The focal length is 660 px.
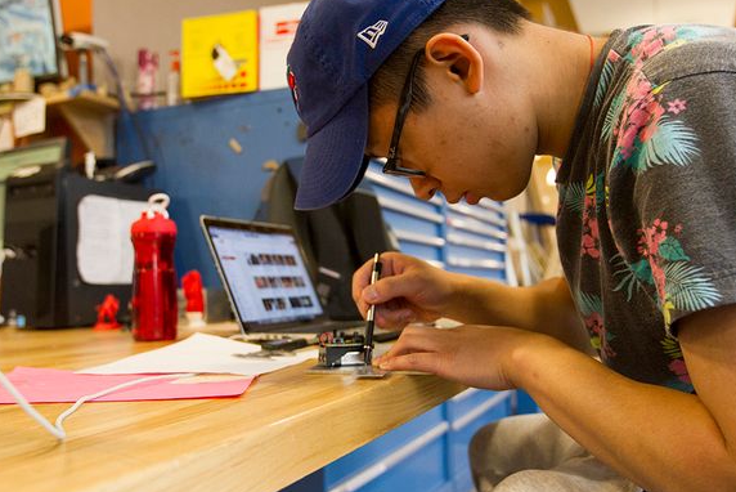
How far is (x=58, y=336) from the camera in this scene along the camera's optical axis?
1293mm

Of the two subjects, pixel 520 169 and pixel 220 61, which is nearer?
pixel 520 169

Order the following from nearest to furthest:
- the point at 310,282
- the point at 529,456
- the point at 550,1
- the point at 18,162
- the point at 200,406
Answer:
the point at 200,406
the point at 529,456
the point at 310,282
the point at 18,162
the point at 550,1

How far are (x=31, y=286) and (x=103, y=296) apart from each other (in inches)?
6.3

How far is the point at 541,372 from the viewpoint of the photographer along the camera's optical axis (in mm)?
618

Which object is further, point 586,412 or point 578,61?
point 578,61

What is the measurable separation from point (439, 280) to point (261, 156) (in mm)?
961

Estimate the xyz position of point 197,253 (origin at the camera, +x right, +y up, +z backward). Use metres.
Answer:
(-0.49, -0.02, -1.89)

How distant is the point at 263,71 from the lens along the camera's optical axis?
5.94 ft

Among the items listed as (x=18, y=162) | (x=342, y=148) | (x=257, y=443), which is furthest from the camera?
(x=18, y=162)

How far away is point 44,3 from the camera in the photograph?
2.02 m

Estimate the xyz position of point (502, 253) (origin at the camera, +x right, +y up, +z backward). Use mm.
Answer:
(612, -32, -2998)

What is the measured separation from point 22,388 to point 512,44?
0.61 meters

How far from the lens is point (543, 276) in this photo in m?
3.47

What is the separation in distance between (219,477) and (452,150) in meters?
0.45

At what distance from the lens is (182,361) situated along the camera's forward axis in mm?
798

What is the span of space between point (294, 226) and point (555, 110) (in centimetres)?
90

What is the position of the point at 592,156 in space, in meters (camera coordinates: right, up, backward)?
(0.25, 0.10, -0.72)

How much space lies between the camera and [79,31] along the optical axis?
6.85 feet

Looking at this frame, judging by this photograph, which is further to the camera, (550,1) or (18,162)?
(550,1)

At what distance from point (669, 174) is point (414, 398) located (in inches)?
13.1

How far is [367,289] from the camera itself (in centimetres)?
89

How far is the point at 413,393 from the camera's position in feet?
2.24
